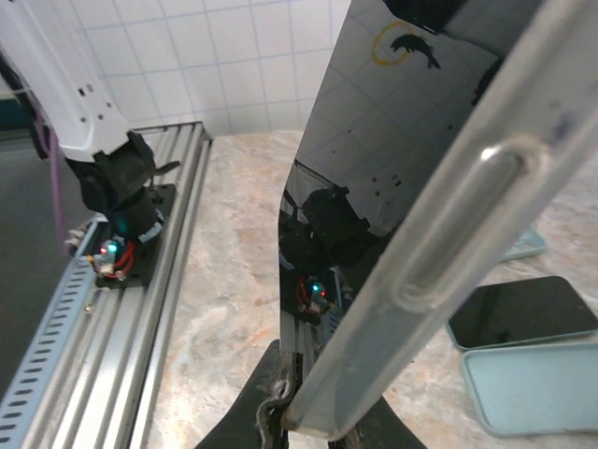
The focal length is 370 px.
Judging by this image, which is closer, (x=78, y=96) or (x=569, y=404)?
(x=569, y=404)

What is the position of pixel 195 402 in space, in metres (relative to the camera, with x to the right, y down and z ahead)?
(-0.102, 0.169, 0.346)

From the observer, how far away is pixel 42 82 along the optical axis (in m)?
0.34

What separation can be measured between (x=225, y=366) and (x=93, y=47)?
60.6 centimetres

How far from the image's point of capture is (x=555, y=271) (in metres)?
0.42

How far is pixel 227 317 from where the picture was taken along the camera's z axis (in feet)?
1.35

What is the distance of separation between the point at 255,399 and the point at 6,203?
2.414ft

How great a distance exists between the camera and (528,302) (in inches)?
15.07

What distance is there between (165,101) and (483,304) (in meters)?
0.66

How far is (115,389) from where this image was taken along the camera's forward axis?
1.194 feet

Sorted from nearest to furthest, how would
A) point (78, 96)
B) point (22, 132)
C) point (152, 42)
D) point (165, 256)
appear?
point (78, 96), point (165, 256), point (152, 42), point (22, 132)

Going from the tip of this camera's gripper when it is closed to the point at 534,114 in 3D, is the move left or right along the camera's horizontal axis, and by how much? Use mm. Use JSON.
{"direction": "right", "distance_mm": 23}

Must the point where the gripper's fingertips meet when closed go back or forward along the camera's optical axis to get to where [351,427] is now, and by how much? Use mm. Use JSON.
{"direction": "back", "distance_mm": 36}

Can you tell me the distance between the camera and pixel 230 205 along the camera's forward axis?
0.56m

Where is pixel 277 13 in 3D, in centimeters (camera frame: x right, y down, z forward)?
(-4.2, -36.4, 62.6)

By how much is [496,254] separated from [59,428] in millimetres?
430

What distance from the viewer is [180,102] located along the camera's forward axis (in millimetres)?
721

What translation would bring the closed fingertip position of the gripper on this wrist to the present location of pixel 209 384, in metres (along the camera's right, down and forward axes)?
(-0.093, 0.122, 0.262)

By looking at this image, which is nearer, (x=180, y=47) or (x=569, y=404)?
(x=569, y=404)

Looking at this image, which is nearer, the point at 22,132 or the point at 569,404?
the point at 569,404

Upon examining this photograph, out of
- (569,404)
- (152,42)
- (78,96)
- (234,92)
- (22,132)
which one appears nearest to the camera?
(569,404)

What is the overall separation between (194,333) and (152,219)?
0.601 feet

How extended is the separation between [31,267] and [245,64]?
483 millimetres

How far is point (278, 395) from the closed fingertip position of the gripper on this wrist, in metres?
0.03

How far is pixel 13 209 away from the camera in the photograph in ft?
1.95

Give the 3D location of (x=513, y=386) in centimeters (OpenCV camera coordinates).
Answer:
(19.3, 14.8, 33.0)

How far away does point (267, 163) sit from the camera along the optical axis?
2.062 ft
